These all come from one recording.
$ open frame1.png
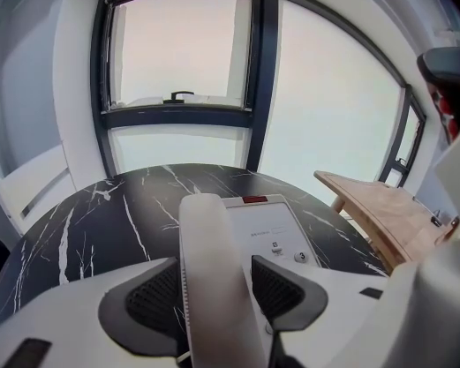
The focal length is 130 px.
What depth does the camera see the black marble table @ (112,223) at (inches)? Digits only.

7.5

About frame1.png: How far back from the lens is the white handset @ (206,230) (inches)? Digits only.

3.9

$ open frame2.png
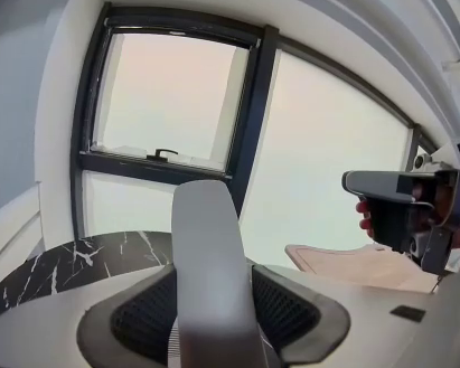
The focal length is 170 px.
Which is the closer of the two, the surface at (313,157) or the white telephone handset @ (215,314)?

white telephone handset @ (215,314)

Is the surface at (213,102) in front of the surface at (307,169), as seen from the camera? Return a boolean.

True

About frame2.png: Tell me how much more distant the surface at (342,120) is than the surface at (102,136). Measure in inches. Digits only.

9.9

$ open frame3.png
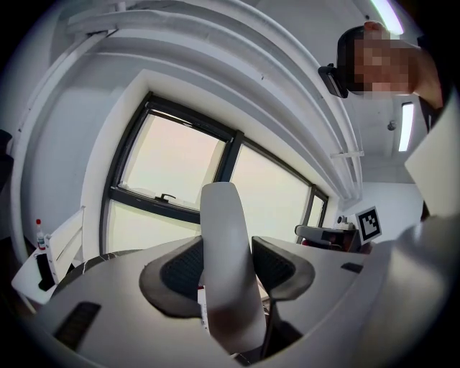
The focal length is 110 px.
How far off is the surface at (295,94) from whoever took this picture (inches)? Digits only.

23.6

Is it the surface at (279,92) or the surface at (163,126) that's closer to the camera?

surface at (279,92)

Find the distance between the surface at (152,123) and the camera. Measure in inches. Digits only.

30.6

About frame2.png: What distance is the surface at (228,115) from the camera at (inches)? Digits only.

35.7

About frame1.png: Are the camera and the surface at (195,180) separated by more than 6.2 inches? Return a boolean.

True

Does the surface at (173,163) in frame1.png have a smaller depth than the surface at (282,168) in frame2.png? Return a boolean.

True

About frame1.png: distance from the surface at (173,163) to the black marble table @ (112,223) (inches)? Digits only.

26.7

